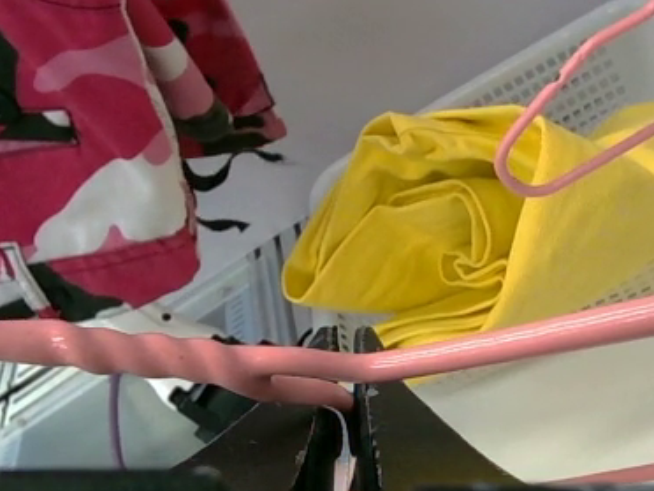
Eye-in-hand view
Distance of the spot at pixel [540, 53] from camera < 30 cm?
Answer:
no
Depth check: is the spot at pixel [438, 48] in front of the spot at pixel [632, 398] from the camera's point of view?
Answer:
no
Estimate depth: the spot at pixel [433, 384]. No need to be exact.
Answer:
58 cm
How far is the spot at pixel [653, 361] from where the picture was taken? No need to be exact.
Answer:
48 cm
